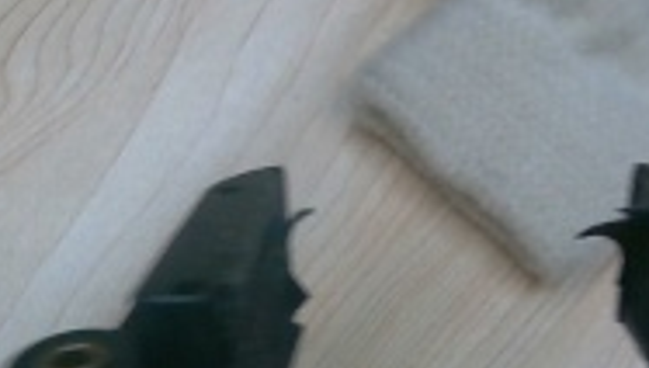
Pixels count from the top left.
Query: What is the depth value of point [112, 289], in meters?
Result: approximately 0.180 m
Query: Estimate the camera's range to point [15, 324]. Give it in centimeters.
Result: approximately 17.6 cm
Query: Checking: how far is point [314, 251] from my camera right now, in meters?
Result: approximately 0.185 m
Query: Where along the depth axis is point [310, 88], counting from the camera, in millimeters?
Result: approximately 204 mm
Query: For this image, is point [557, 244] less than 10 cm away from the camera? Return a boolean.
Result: false
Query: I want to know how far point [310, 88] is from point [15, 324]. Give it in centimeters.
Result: approximately 9.2 cm
